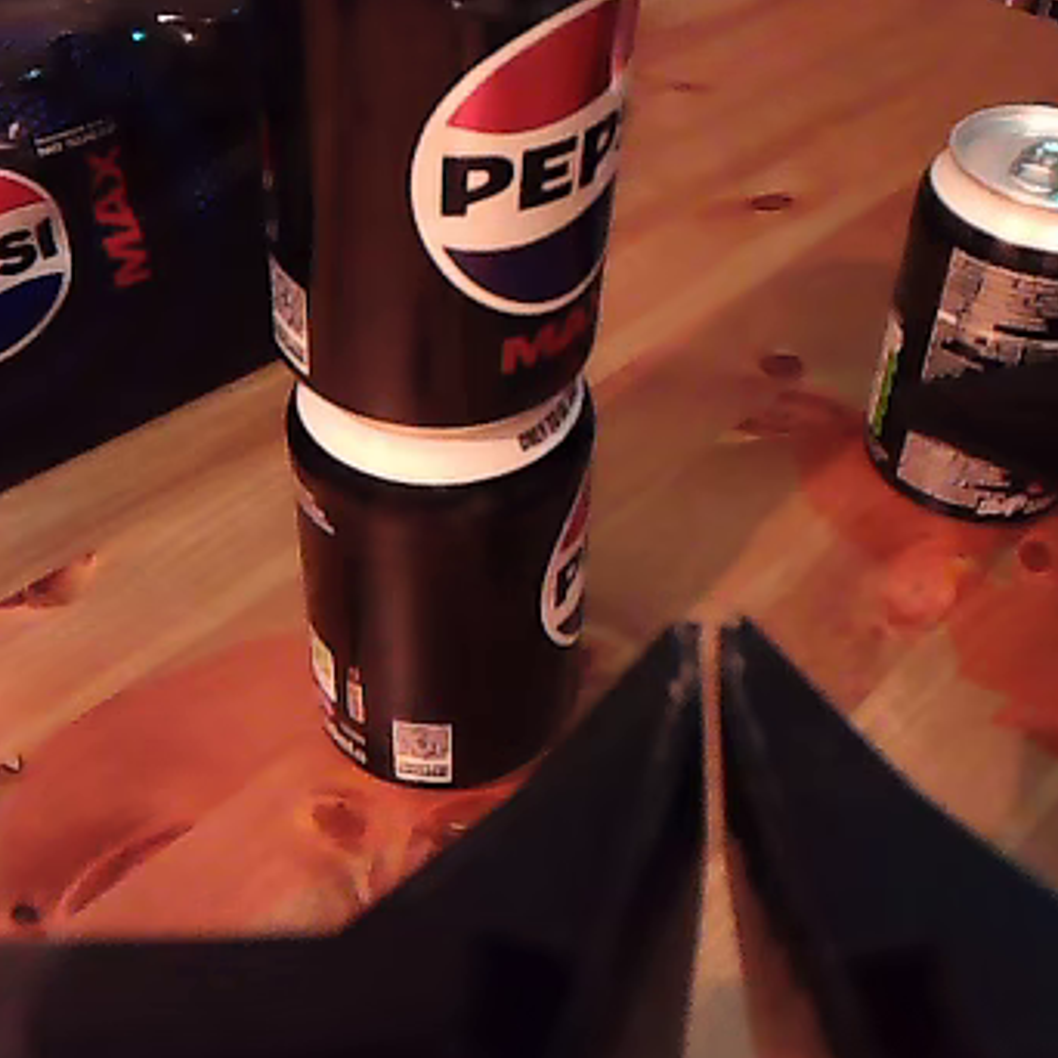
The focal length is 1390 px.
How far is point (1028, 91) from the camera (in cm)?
66.1
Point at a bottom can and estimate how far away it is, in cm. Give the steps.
Position in the image: (437, 536)
Endpoints: (306, 587), (581, 584)
Size in the image = √((581 - 306)² + (587 - 584)²) = 275 px
Physical size ≈ 6.0 cm
Depth = focal length × physical size / size in the image = 1390 × 6.0 / 275 = 30.3 cm
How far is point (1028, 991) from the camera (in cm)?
5.4
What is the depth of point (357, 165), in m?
0.229
